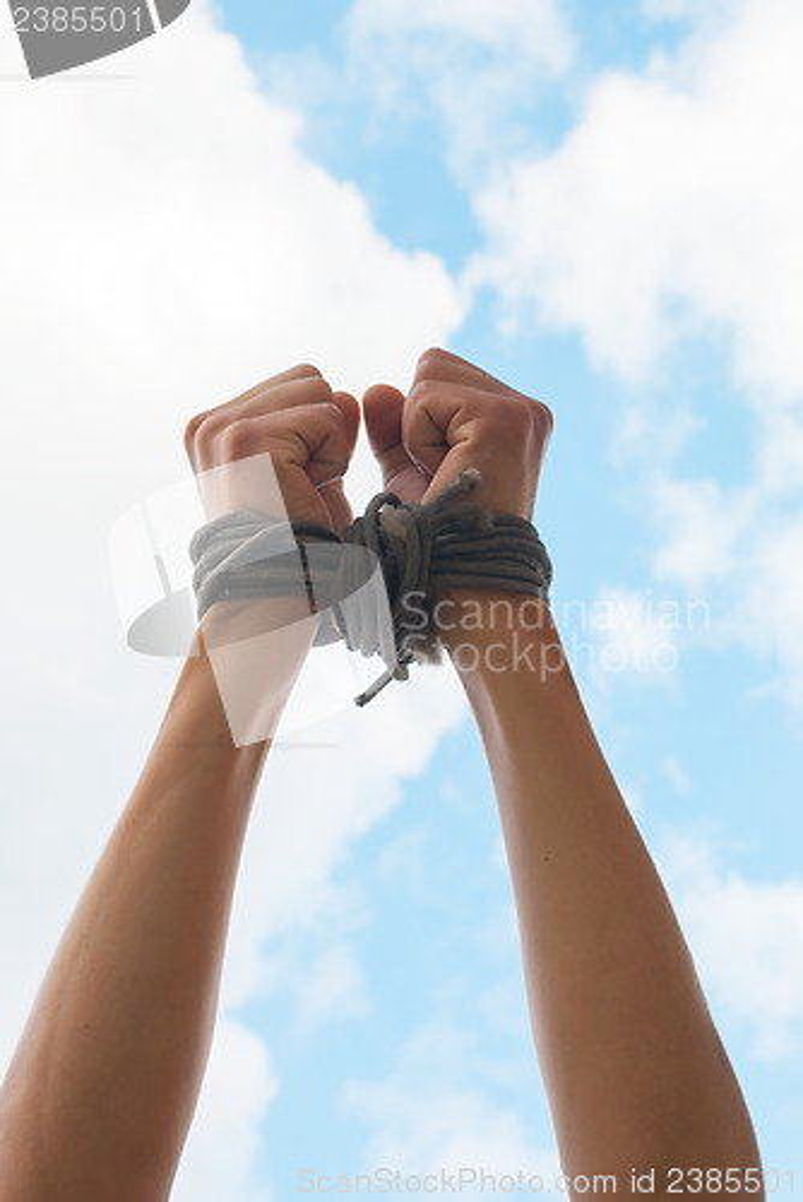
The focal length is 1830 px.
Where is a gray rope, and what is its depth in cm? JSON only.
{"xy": [354, 561], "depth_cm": 98.6}
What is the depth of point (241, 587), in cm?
96.8
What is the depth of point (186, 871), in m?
0.832
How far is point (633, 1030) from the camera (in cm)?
79.2
